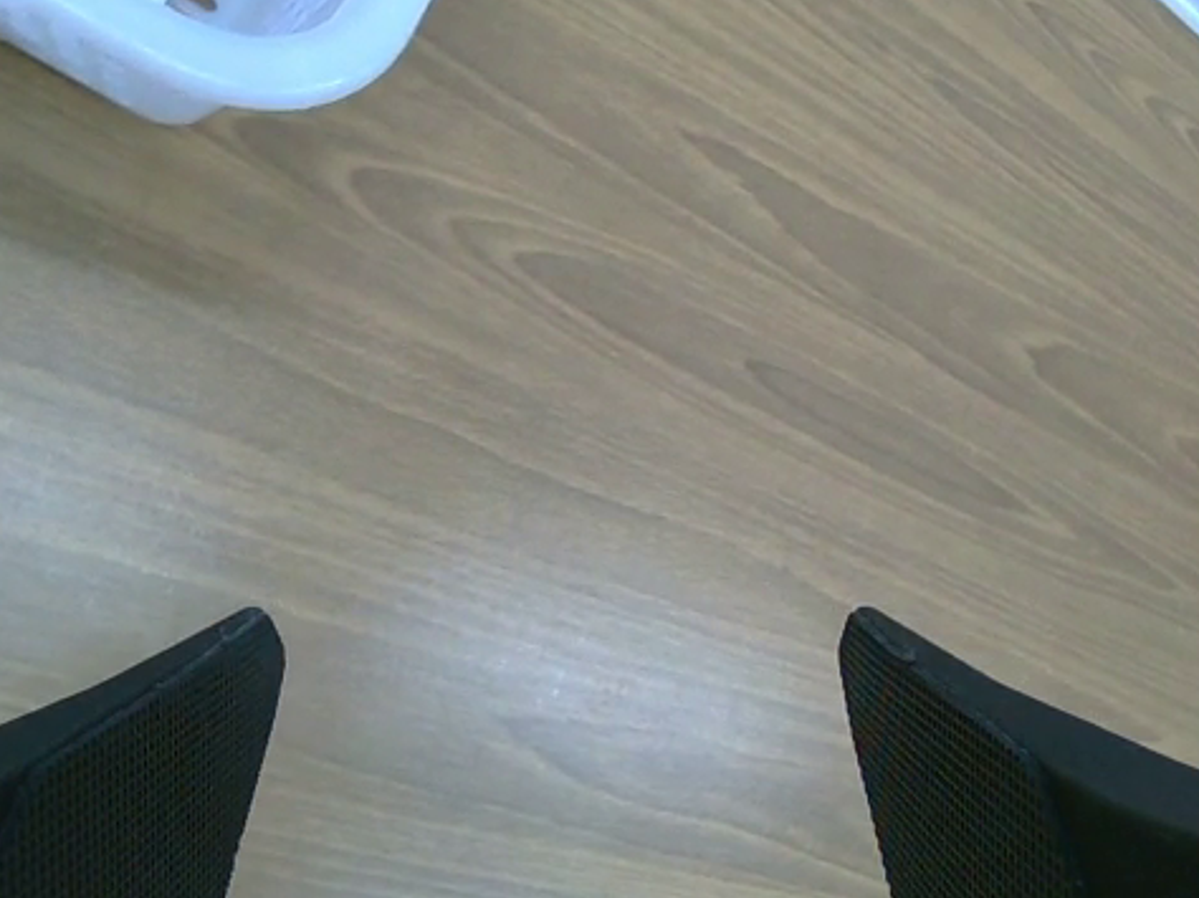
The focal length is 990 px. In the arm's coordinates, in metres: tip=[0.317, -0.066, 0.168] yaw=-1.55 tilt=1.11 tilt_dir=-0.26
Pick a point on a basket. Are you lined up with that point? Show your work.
Basket: at (261, 44)
Going straight down, the gripper lands at: (320, 654)
Error right in the image ≈ -0.040 m
Error up in the image ≈ 0.113 m
Image right, in the arm's axes = (cos(yaw), sin(yaw)) = (cos(-1.55), sin(-1.55)) = (0.021, -1.000)
Image up, in the arm's axes = (-sin(yaw), cos(yaw)) = (1.000, 0.021)
Move = error right × image right + error up × image up = -0.040 × (0.021, -1.000) + 0.113 × (1.000, 0.021) = (0.112, 0.042) m
New position = tip + move = (0.317, -0.066) + (0.112, 0.042) = (0.429, -0.024) m
Length of the move = √(0.112² + 0.042²) = 0.120 m
Lined up (within 0.02 m)? 0.120 ≥ 0.02, so no
